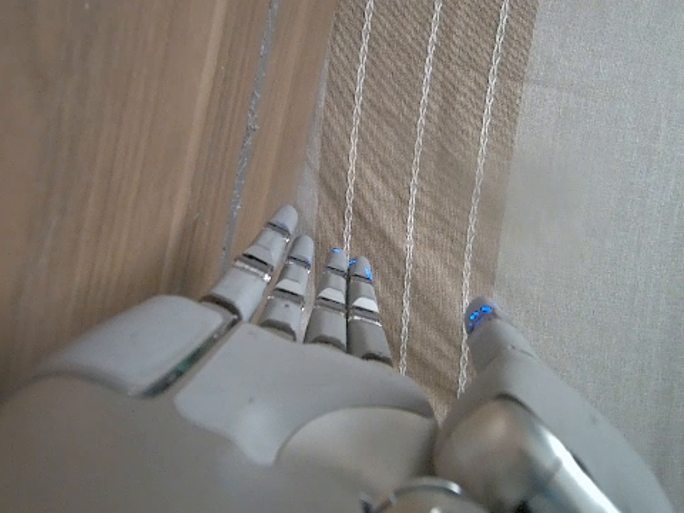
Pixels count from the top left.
As for point x=134, y=210 and point x=285, y=194, the farther away is point x=285, y=194.
As for point x=237, y=70 and point x=372, y=174, the farther away is point x=372, y=174.
Going straight from point x=542, y=224 to point x=663, y=40 covers 325 millimeters.
The Euclidean distance from point x=134, y=210 to point x=237, y=70 measures 120 millimeters.
